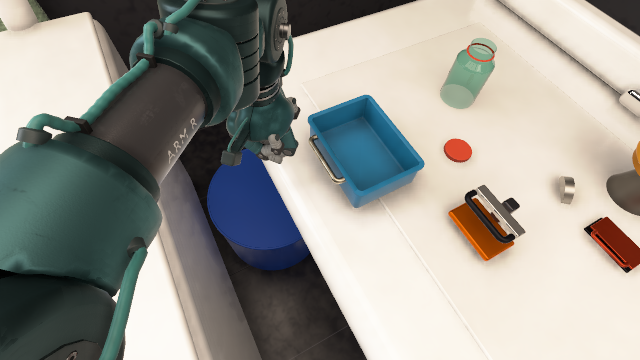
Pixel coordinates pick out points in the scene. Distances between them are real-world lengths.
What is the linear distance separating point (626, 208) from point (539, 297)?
0.268 meters

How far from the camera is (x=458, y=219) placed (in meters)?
0.575

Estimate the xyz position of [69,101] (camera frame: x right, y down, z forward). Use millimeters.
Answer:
(-534, -167, 711)

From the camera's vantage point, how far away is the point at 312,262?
56.77 inches

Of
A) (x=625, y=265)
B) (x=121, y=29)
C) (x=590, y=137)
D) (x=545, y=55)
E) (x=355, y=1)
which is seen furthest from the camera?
(x=355, y=1)

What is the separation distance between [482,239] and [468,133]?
0.244 m

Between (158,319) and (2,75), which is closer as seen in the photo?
(158,319)

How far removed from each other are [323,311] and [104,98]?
1.291 meters

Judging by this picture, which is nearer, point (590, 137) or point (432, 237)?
point (432, 237)

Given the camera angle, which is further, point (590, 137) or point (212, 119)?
point (590, 137)

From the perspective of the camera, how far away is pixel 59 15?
45.94 inches

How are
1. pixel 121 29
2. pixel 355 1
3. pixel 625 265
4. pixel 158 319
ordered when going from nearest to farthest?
pixel 158 319, pixel 625 265, pixel 121 29, pixel 355 1

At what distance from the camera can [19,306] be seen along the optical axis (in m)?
0.113

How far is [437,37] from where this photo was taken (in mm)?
854

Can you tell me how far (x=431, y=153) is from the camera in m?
0.667

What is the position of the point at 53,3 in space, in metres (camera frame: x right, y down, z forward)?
(-0.904, -0.599, 1.132)

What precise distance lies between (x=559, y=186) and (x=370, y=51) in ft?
1.655

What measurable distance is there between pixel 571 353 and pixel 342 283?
1.146 feet

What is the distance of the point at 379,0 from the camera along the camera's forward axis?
5.916ft

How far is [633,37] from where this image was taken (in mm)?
730

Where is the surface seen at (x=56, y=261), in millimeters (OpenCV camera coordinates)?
(-109, 34, 138)

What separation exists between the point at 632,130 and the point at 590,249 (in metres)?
0.346

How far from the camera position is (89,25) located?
2.753ft
